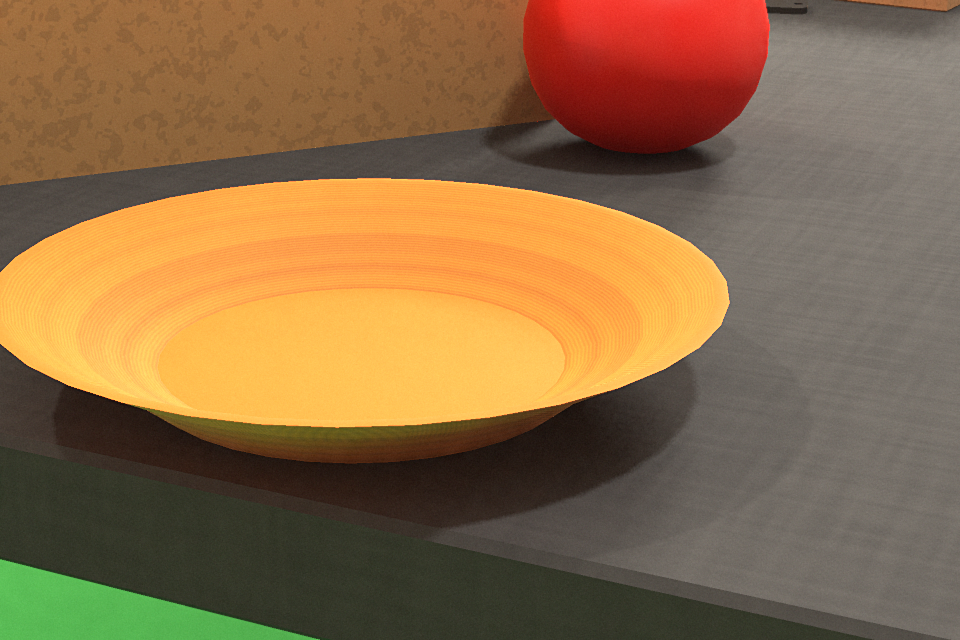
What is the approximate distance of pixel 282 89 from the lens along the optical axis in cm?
57.3

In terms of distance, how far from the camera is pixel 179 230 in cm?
44.5

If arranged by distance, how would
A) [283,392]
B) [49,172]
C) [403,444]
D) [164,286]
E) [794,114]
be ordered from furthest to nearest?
1. [794,114]
2. [49,172]
3. [164,286]
4. [283,392]
5. [403,444]

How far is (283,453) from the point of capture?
35.7 cm

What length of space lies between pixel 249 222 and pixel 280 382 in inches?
3.06

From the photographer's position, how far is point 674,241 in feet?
1.391

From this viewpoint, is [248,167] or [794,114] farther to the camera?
[794,114]

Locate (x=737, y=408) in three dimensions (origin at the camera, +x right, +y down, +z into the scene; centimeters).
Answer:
(5.5, 1.9, 38.7)

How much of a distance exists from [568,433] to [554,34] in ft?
0.684

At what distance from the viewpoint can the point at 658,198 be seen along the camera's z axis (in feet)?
1.751

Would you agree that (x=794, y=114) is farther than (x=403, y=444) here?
Yes

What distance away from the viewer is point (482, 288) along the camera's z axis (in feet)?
1.445

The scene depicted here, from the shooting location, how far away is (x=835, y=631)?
0.997 feet

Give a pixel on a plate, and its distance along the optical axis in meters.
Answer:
[359, 312], 0.429 meters

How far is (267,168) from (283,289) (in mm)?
127

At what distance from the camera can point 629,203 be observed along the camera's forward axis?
529 millimetres

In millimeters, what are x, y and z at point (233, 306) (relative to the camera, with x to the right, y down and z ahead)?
(-59, -3, 432)

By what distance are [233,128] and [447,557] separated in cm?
26.8
